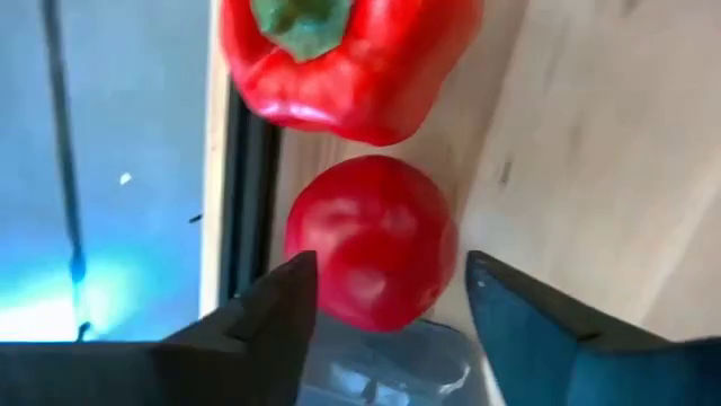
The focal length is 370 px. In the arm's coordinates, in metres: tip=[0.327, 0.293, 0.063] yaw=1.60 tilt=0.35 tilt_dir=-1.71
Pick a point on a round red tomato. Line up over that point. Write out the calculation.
Round red tomato: pixel (368, 218)
Where the gripper would land: (405, 255)
Gap right in the picture ≈ -0.013 m
Gap up in the picture ≈ 0.011 m
Picture right, in the arm's axes = (cos(yaw), sin(yaw)) = (cos(1.60), sin(1.60)) = (-0.029, 1.000)
Picture up, in the arm's axes = (-sin(yaw), cos(yaw)) = (-1.000, -0.029)
Move = gap right × picture right + gap up × picture up = -0.013 × (-0.029, 1.000) + 0.011 × (-1.000, -0.029) = (-0.011, -0.013) m
New position = tip + move = (0.327, 0.293) + (-0.011, -0.013) = (0.316, 0.280) m
Length of the move = √((-0.011)² + (-0.013)²) = 0.017 m
Lined up already (within 0.02 m)? 0.017 < 0.02, so yes
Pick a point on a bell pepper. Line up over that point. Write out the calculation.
Bell pepper: pixel (341, 63)
Where the gripper would land: (405, 255)
Gap right in the picture ≈ -0.014 m
Gap up in the picture ≈ 0.057 m
Picture right, in the arm's axes = (cos(yaw), sin(yaw)) = (cos(1.60), sin(1.60)) = (-0.029, 1.000)
Picture up, in the arm's axes = (-sin(yaw), cos(yaw)) = (-1.000, -0.029)
Move = gap right × picture right + gap up × picture up = -0.014 × (-0.029, 1.000) + 0.057 × (-1.000, -0.029) = (-0.057, -0.016) m
New position = tip + move = (0.327, 0.293) + (-0.057, -0.016) = (0.270, 0.277) m
Length of the move = √((-0.057)² + (-0.016)²) = 0.059 m
Lined up already (within 0.02 m)? 0.059 ≥ 0.02, so no
